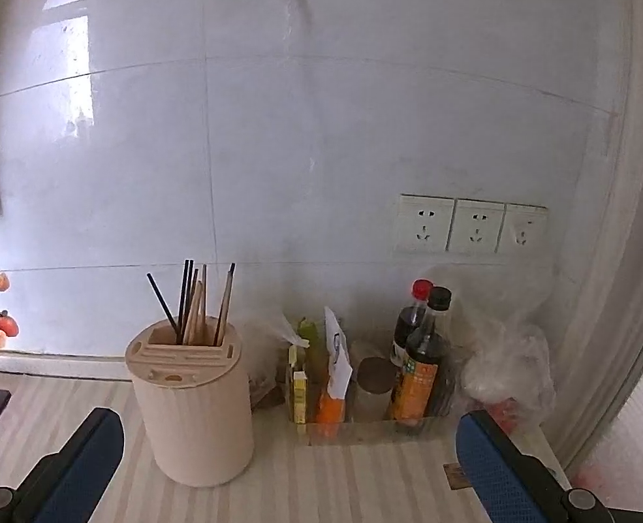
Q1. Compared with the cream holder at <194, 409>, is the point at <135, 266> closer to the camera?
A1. No

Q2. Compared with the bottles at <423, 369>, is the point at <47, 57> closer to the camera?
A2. Yes

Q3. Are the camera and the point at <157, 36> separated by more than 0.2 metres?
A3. Yes

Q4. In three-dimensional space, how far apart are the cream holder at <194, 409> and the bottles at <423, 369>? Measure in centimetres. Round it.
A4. 31 centimetres

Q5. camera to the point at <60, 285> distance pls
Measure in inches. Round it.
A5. 19 inches

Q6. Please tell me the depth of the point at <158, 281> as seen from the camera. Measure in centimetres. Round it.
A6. 50 centimetres

